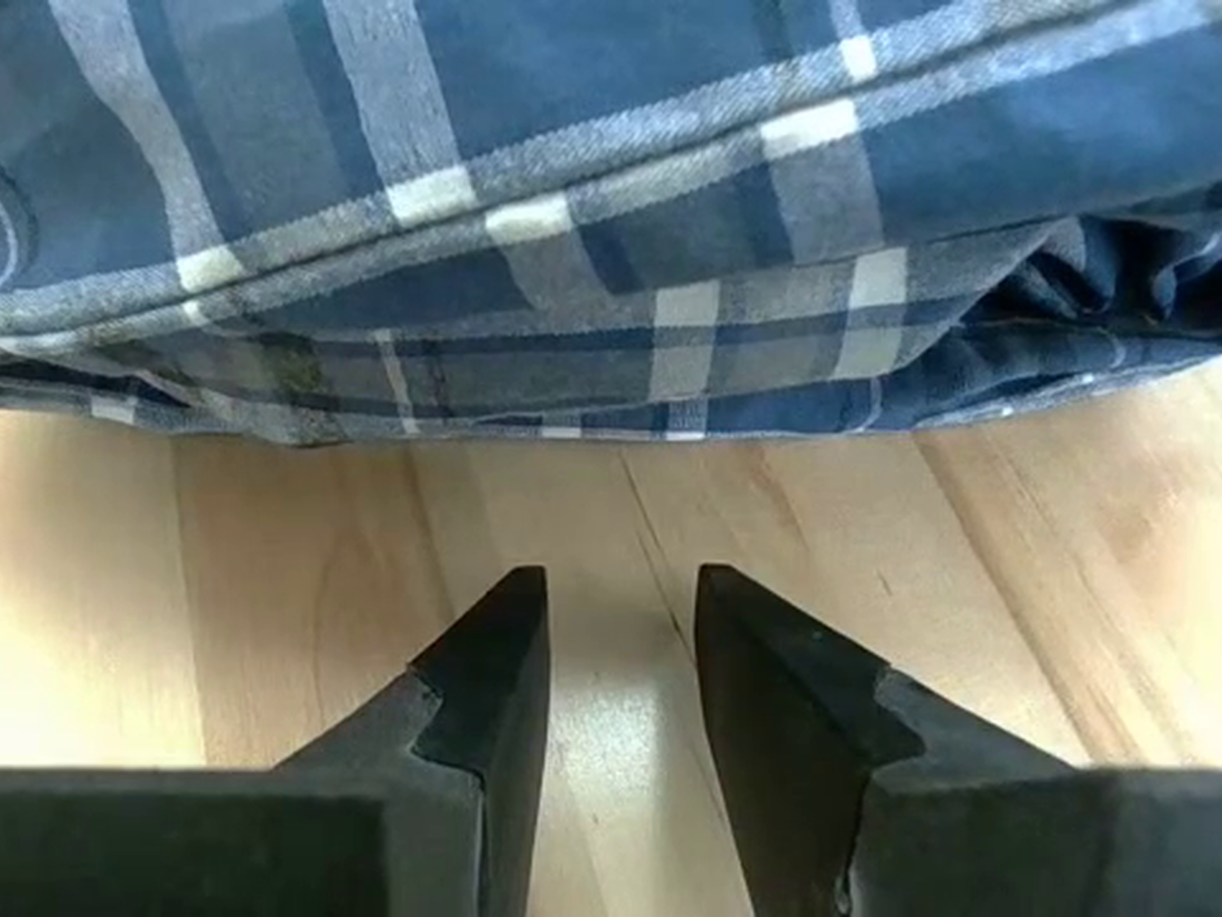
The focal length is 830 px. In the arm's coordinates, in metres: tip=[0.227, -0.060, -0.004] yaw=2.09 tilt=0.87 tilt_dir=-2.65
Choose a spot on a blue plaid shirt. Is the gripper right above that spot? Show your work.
Blue plaid shirt: pixel (553, 207)
Going straight down, the gripper lands at: (598, 649)
Offset right in the picture ≈ -0.011 m
Offset up in the picture ≈ 0.012 m
Picture right, in the arm's axes = (cos(yaw), sin(yaw)) = (cos(2.09), sin(2.09)) = (-0.496, 0.868)
Picture up, in the arm's axes = (-sin(yaw), cos(yaw)) = (-0.868, -0.496)
Move = offset right × picture right + offset up × picture up = -0.011 × (-0.496, 0.868) + 0.012 × (-0.868, -0.496) = (-0.005, -0.015) m
New position = tip + move = (0.227, -0.060) + (-0.005, -0.015) = (0.222, -0.075) m
Distance to move = √((-0.005)² + (-0.015)²) = 0.016 m
Lined up (within 0.02 m)? 0.016 < 0.02, so yes
